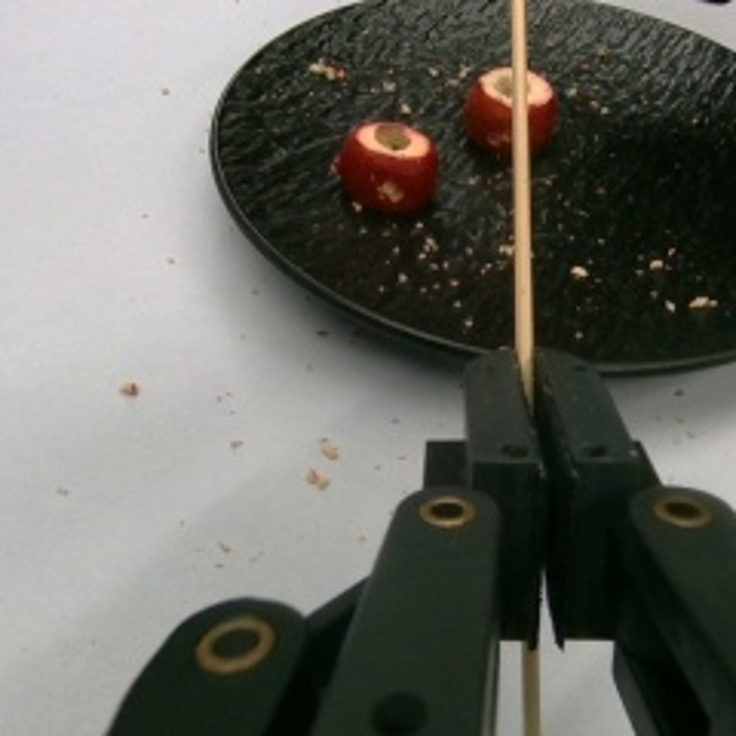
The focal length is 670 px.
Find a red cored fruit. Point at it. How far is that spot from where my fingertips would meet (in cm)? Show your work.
Where the fingertips would meet: pixel (514, 412), depth ≈ 11.4 cm
Red cored fruit: pixel (387, 161), depth ≈ 18.8 cm
Ahead = object depth − fingertip depth = 18.8 − 11.4 = 7.4 cm
Right of the fingertips ≈ -2.9 cm
Down from the fingertips ≈ -6.6 cm
Total distance = √(ahead² + right² + down²) = √(7.4² + (-2.9)² + (-6.6)²) = 10.3 cm
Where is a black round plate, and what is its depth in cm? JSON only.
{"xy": [703, 222], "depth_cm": 21.2}
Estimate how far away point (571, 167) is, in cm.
22.9
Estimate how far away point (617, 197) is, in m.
0.220
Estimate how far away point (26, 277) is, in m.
0.186
